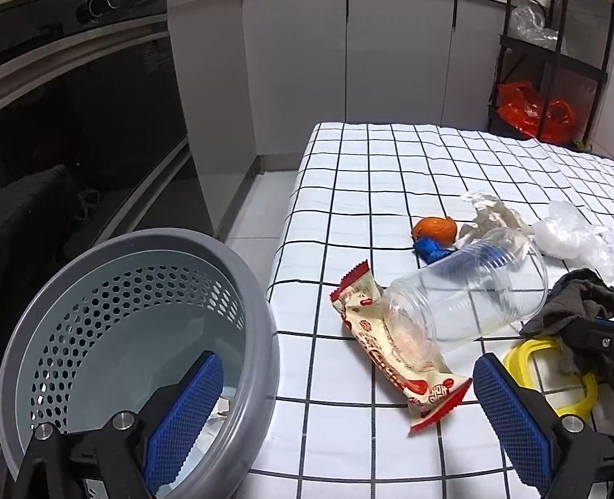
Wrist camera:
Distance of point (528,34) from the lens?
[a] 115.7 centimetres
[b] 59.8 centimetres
[b] 59.8 centimetres
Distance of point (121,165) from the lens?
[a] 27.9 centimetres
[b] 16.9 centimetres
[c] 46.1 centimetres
[c] 46.1 centimetres
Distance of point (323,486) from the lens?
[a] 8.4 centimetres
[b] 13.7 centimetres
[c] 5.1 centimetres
[b] 13.7 centimetres
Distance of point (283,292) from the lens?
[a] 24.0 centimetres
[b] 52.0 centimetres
[a] 24.0 centimetres
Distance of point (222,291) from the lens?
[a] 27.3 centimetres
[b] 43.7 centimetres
[a] 27.3 centimetres
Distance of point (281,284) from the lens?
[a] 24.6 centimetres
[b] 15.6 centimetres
[a] 24.6 centimetres
